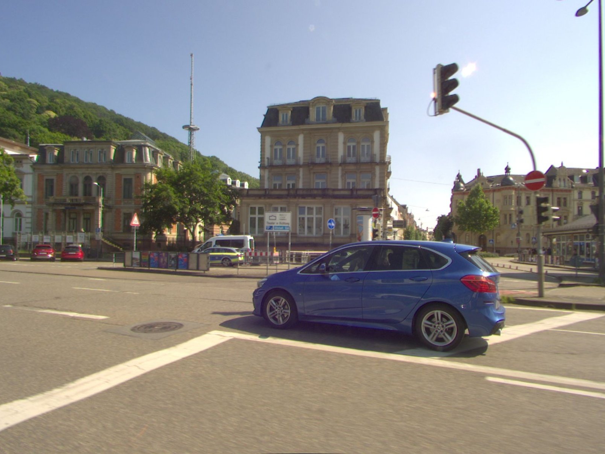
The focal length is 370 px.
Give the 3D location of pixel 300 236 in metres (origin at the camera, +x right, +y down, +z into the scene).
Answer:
(-0.26, 0.92, 38.17)

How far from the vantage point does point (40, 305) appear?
8.38 meters

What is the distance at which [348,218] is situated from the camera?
143 ft

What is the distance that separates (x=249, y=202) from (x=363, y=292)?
111 feet

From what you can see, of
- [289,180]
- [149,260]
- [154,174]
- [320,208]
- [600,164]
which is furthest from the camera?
[289,180]

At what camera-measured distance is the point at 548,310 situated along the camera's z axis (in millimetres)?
9623

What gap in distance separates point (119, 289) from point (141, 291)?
29.3 inches

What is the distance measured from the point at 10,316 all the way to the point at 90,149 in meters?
45.9

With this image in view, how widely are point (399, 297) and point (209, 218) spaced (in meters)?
35.6

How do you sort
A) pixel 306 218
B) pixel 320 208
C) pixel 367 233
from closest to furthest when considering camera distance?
1. pixel 367 233
2. pixel 306 218
3. pixel 320 208

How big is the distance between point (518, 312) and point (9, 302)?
12.3 m

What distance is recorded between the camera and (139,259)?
2163 cm

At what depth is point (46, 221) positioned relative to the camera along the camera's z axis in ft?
154

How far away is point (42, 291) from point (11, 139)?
2023 inches

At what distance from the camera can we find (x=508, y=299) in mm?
5087

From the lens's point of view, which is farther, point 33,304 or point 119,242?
point 119,242

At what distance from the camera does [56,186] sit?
46.8 meters

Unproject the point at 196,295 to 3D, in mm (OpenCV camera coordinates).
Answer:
(-3189, 1982, 11177)

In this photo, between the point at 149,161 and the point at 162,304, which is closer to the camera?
the point at 162,304

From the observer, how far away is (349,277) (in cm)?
590

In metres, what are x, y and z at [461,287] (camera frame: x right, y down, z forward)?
(2.19, 0.80, 5.10)

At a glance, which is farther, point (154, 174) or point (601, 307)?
point (154, 174)

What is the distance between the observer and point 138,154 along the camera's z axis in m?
46.7
